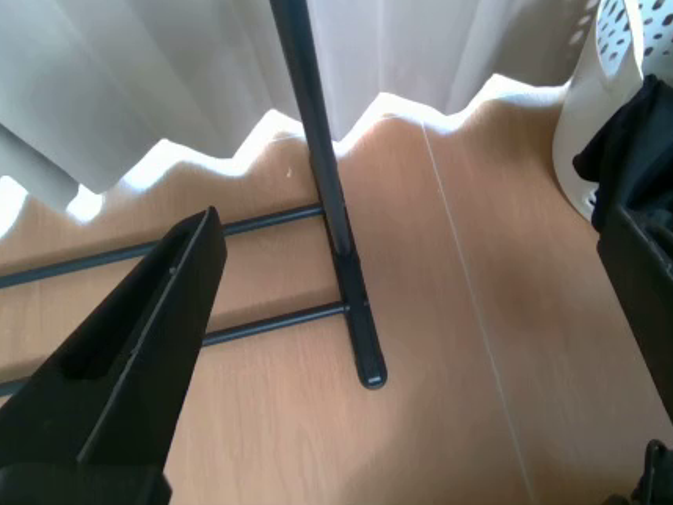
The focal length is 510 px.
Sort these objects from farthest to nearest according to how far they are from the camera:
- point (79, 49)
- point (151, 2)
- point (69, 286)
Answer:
point (69, 286), point (79, 49), point (151, 2)

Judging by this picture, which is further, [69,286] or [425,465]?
[69,286]

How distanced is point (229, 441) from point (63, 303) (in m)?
0.347

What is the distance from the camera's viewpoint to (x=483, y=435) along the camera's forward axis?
0.727m

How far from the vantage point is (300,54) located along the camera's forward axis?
365 mm

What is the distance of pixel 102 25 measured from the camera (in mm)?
590

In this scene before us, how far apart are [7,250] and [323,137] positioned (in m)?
0.682

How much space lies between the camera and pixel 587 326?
0.762 m

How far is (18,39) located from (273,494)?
25.09 inches

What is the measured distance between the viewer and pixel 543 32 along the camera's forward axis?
0.759 meters

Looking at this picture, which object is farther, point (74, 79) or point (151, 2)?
point (74, 79)

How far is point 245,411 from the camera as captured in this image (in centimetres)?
76.7

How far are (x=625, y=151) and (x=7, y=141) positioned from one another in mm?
739

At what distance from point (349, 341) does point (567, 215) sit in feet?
1.341

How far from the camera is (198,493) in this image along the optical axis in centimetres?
73.8

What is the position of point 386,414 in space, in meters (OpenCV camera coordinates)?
(0.074, 0.233, 0.747)

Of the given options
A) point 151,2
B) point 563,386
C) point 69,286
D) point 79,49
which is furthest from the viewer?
point 69,286

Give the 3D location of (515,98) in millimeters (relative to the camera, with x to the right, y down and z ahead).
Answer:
(320, -277, 898)

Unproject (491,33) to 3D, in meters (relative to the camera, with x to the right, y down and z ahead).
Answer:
(0.223, -0.314, 0.721)

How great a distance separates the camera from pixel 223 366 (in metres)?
0.791

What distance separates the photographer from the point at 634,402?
2.370 feet

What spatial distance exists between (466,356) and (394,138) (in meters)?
0.389

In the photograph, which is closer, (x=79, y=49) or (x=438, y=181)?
(x=79, y=49)
